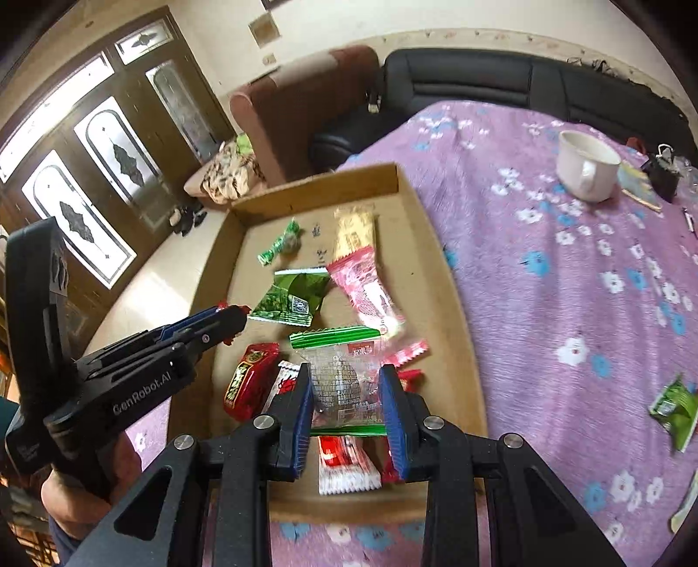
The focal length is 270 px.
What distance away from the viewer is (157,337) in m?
0.155

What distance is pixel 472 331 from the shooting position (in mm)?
175

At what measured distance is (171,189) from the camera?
227.7cm

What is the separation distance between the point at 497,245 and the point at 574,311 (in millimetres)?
90

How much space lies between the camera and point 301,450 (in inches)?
2.91

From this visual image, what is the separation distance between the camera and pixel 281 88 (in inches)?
35.51

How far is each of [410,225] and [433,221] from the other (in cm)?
2.4

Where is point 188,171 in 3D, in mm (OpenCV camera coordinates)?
(-1735, -1440, 2360)

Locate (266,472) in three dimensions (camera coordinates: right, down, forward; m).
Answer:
(-0.022, 0.049, 0.064)

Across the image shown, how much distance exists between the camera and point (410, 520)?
0.117m

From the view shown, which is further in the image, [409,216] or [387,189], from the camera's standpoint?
[387,189]

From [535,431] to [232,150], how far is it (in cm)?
252.5

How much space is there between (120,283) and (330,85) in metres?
2.747

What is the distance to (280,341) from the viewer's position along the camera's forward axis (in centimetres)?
21.0

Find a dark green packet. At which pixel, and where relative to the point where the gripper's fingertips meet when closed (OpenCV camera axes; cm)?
[292,296], offset (-3.9, -4.0, 6.1)

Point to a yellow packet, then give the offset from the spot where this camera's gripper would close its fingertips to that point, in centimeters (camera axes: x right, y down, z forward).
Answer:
[353,227], offset (0.7, -10.7, 11.9)

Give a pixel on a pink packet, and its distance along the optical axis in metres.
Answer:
(371, 288), 0.190 metres

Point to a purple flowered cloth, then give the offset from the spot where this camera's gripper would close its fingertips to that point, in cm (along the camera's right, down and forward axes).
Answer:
(545, 305), offset (15.3, -3.3, 3.4)

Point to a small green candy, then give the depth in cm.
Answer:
(281,246), 24.7 cm

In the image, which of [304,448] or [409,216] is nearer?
[304,448]

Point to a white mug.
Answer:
(584, 168)

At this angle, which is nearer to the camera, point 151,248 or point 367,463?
point 367,463

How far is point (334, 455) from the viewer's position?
0.136 metres
